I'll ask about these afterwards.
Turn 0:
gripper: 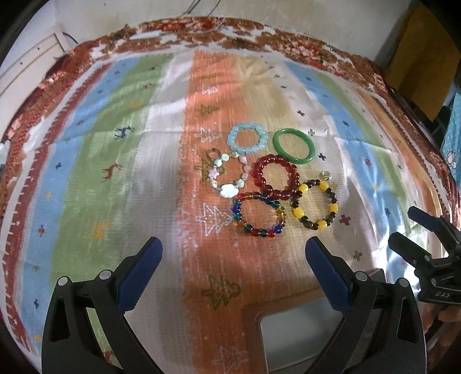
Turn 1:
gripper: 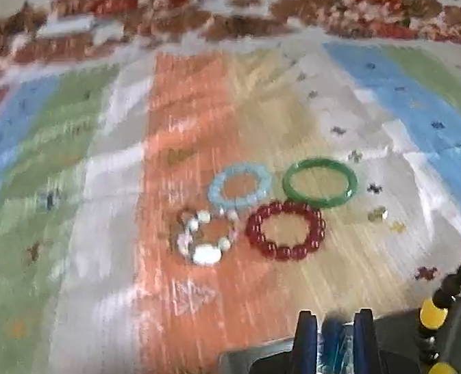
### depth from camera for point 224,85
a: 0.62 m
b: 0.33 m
a

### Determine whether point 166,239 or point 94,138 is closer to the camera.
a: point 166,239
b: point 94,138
a

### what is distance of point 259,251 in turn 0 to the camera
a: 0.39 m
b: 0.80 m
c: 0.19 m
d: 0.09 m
c

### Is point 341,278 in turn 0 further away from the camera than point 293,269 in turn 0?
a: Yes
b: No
b

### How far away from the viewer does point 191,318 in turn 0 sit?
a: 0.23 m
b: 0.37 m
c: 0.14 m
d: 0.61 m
c

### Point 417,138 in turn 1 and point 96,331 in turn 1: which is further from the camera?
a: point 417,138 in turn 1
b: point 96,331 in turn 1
a

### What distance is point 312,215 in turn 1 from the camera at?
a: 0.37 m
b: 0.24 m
a

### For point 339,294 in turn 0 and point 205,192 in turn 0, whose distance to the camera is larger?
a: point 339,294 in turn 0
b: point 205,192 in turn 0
b

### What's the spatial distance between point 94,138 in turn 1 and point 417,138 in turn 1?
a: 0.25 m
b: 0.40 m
b

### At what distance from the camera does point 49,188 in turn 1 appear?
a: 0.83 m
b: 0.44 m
b

